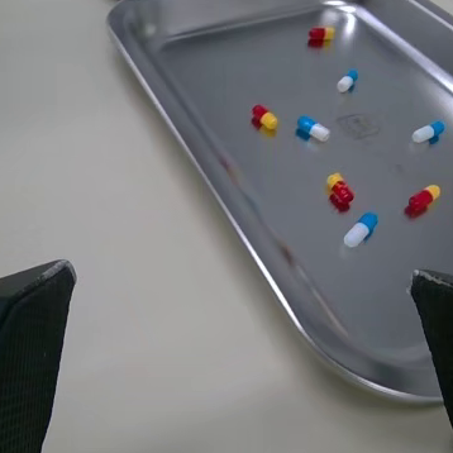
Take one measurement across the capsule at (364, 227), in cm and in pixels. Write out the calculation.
Actual size: about 2.0 cm
Edge pixels: (348, 246), (375, 215)
Apparent size = sqrt((375 - 348)^2 + (246 - 215)^2) = 41 px
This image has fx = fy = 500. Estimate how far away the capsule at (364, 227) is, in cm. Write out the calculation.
Depth = focal length * actual size / apparent size = 500 * 2.0 / 41 = 24.4 cm
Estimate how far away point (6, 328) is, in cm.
6.9
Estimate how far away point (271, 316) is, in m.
0.205
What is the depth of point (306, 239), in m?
0.231
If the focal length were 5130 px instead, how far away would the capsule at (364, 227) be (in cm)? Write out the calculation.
Depth = focal length * actual size / apparent size = 5130 * 2.0 / 41 = 250.2 cm
